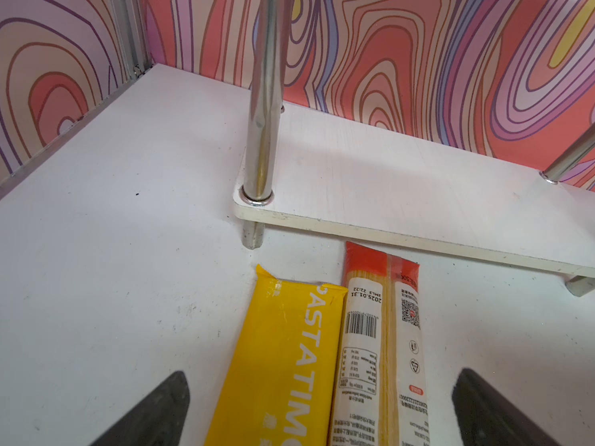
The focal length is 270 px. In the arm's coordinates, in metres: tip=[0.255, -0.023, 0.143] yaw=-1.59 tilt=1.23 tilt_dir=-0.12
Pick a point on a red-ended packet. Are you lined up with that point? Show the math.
Red-ended packet: at (381, 332)
Where the gripper would land, going straight down: (271, 441)
Error right in the picture ~ 0.088 m
Error up in the picture ~ 0.075 m
Picture right, in the arm's axes = (cos(yaw), sin(yaw)) = (cos(-1.59), sin(-1.59)) = (-0.019, -1.000)
Picture up, in the arm's axes = (-sin(yaw), cos(yaw)) = (1.000, -0.019)
Move = error right * picture right + error up * picture up = 0.088 * (-0.019, -1.000) + 0.075 * (1.000, -0.019) = (0.073, -0.089) m
Target = tip + move = (0.255, -0.023) + (0.073, -0.089) = (0.328, -0.112) m
Length of the move = sqrt(0.073**2 + (-0.089)**2) = 0.115 m
Lined up (within 0.02 m)? 0.115 >= 0.02, so no
